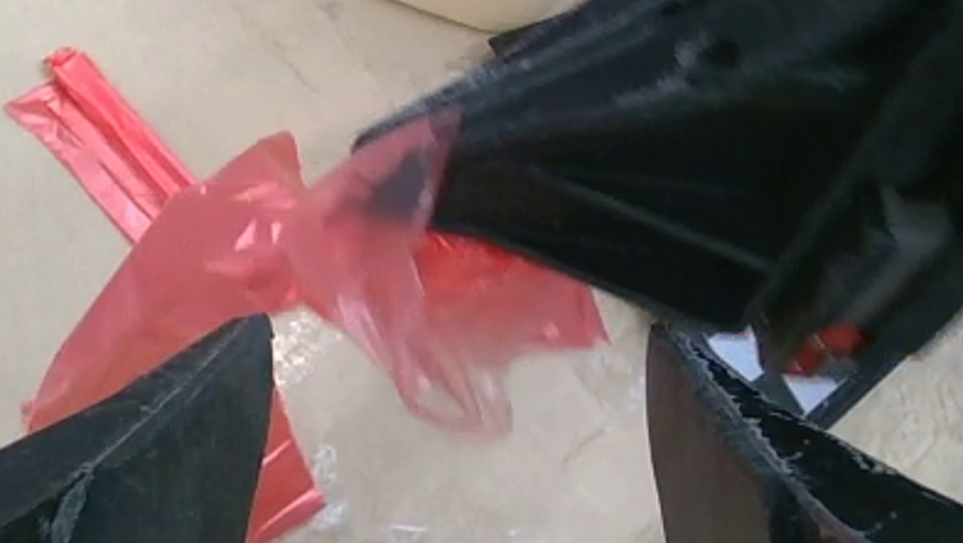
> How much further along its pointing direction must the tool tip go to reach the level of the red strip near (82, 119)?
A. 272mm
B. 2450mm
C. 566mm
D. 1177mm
A.
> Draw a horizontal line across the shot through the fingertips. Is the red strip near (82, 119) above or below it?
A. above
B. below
A.
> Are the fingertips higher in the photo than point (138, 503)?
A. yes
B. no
A.
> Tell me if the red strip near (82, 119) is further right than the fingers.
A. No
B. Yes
A.
